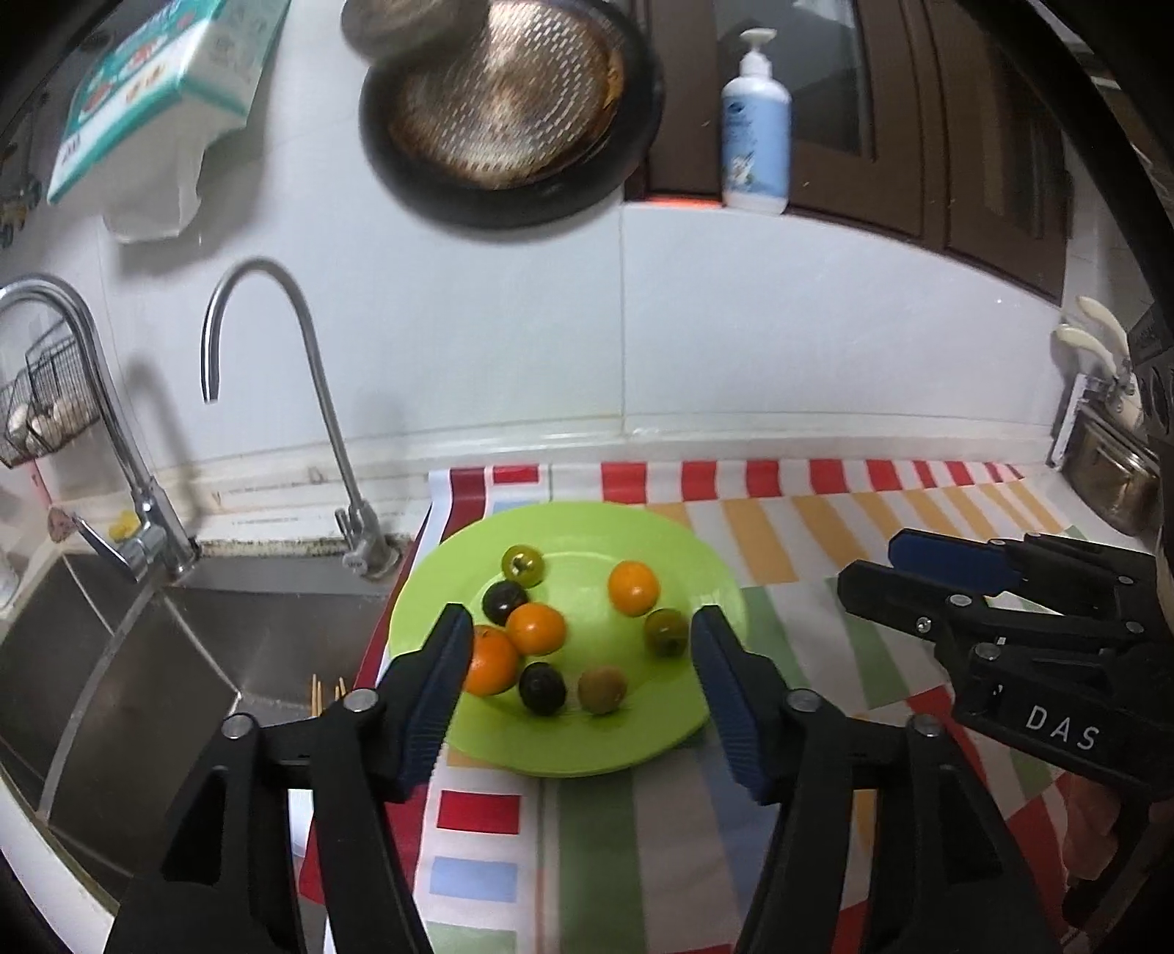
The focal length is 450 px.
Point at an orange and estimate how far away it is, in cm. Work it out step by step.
Position in the image: (633, 588)
Endpoints: (615, 606), (651, 569)
Apparent size = √((651 - 615)² + (606 - 569)²) = 52 px
True size ≈ 3.2 cm
Distance from the camera = focal length · true size / apparent size = 450 · 3.2 / 52 = 27.7 cm
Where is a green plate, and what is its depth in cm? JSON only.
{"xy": [580, 541], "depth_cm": 33.6}
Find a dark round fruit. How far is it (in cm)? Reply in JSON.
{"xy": [540, 687], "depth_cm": 21.7}
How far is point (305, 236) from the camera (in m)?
0.281
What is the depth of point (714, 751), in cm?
20.2
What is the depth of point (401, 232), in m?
0.293
